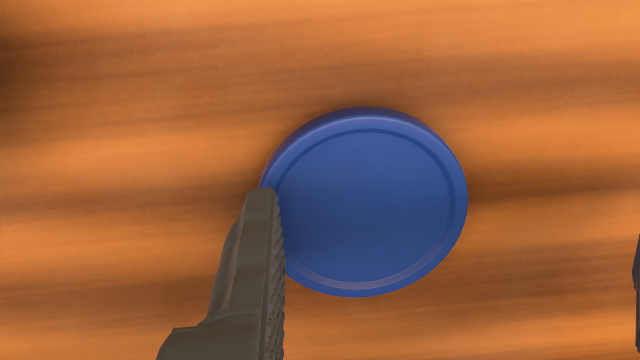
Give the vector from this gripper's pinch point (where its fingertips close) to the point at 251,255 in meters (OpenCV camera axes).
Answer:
(-0.005, 0.003, -0.047)

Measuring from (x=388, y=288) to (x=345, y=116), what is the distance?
0.253 feet

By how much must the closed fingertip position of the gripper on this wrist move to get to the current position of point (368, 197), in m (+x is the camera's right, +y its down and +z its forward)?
(0.032, -0.011, 0.006)

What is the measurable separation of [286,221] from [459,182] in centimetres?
6.6

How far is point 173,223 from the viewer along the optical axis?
0.734 feet

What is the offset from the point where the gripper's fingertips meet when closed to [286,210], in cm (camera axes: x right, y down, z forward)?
(0.1, -0.7, 0.6)

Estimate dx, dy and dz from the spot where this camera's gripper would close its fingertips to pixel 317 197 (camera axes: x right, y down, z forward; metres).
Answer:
(0.013, -0.012, 0.004)

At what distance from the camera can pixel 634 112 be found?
213 millimetres

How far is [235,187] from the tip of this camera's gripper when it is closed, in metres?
0.029

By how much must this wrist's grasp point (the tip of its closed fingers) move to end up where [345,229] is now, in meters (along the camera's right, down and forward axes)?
(0.023, 0.001, 0.012)

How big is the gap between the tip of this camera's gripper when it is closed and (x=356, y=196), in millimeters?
30

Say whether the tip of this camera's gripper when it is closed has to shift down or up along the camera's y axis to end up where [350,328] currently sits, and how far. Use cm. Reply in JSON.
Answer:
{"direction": "down", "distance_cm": 5.0}

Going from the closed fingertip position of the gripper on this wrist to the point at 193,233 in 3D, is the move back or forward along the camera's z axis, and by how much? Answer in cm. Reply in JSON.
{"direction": "forward", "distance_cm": 2.4}

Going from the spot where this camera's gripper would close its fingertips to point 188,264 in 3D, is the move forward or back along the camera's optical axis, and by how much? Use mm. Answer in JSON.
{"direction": "forward", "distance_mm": 31}

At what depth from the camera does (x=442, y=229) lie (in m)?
0.217

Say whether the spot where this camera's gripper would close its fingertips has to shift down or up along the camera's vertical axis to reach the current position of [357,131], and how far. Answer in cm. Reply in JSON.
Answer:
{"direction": "up", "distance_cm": 3.5}

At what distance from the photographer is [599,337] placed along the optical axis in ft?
0.880

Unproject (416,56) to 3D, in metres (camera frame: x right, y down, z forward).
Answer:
(0.034, -0.044, 0.197)

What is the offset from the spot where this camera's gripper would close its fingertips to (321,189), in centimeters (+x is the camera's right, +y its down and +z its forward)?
(1.4, -1.5, 0.3)

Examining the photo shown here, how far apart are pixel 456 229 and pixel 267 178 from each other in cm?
7.6
